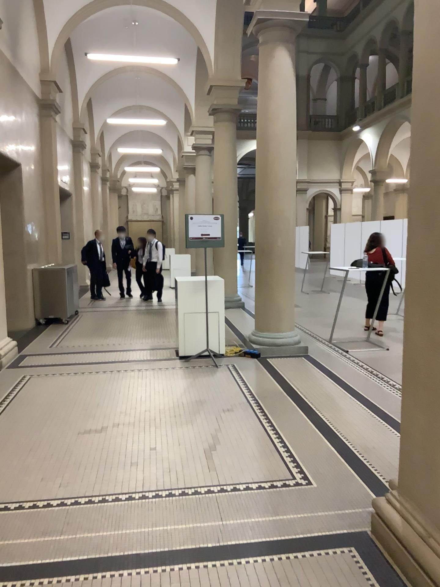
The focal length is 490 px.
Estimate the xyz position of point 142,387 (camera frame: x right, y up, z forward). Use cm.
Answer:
(-78, -102, 495)

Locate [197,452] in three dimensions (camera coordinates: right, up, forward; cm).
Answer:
(-16, -118, 348)

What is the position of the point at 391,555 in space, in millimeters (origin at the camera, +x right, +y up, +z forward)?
(819, -1269, 2312)

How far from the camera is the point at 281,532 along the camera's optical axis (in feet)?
8.37

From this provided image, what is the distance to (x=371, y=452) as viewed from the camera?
346 centimetres

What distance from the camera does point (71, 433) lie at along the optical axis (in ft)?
12.5

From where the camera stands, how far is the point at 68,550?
7.93 ft

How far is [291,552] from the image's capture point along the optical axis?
2406 mm

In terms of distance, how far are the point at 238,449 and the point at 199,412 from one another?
802 millimetres

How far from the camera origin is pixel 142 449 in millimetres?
3523

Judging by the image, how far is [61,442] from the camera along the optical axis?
12.0 ft

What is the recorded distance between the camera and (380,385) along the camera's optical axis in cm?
487

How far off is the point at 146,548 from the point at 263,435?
1.51 meters

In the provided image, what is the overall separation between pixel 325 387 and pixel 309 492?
2.02m

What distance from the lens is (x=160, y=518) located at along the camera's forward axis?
268cm
